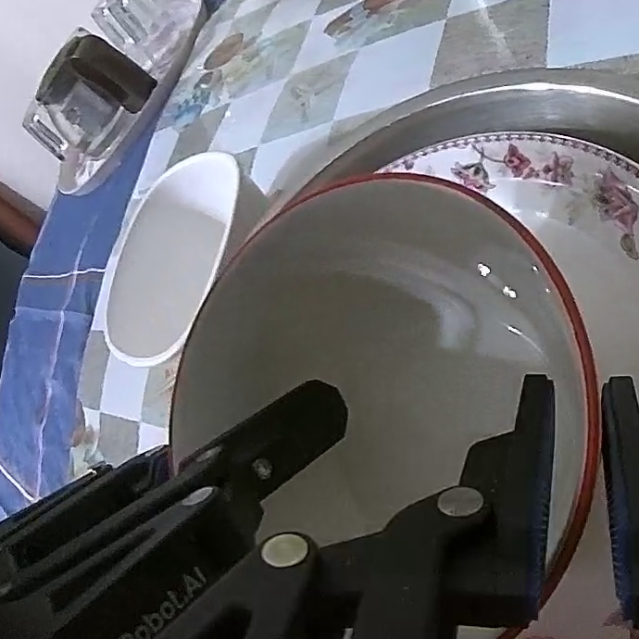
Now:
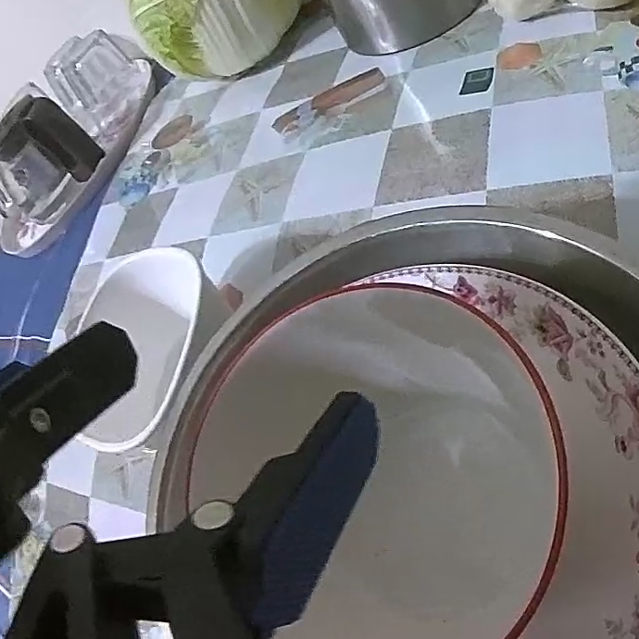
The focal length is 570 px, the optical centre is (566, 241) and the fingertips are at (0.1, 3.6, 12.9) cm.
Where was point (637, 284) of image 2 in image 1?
out of view
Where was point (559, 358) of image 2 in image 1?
[624, 233]
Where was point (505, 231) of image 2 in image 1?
[560, 95]
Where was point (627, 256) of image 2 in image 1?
out of view
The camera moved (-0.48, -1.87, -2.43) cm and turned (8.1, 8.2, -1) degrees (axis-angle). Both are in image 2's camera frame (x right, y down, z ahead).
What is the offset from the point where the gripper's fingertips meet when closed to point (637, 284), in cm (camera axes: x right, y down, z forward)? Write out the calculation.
Same point in image 1: out of view, so can't triangulate
Depth by eye ≈ 18.4 cm
Right of the camera = (x − centre x) × depth / focal length = (637 − 566) × 18.4 / 570 = 2.3 cm
Down from the camera = (y − centre y) × depth / focal length = (284 − 241) × 18.4 / 570 = 1.4 cm
From the fingertips = (right, down, depth) − fingertips = (2.3, 1.4, 18.4) − (0.1, 3.6, 12.9) = (2.2, -2.2, 5.5) cm
Would the fingertips close on that exact spot? no
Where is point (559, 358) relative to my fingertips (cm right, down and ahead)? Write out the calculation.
Same point in image 1: (624, 233)
Lens distortion: small
Without the rotation = (624, 233) rotated by (-8.1, -8.2, 1) degrees = (542, 314)
Disparity in y = 314 − 358 = -44 px
Pixels from centre = 314 − 241 = 73 px
Depth = (focal length × move down − pixels from centre × move ahead) / disparity = (570 × (-1.87) − 73 × (-2.43)) / (-44) = (-1065.9 − (-177.39)) / (-44) = -888.51 / (-44) = 20.2 cm
Right of the camera = (x − centre x) × depth / focal length = (559 − 566) × 20.2 / 570 = -0.2 cm
Down from the camera = (y − centre y) × depth / focal length = (358 − 241) × 20.2 / 570 = 4.1 cm
From the fingertips = (right, down, depth) − fingertips = (-0.2, 4.1, 20.2) − (0.1, 3.6, 12.9) = (-0.3, 0.5, 7.3) cm
Would the fingertips close on that exact spot? no
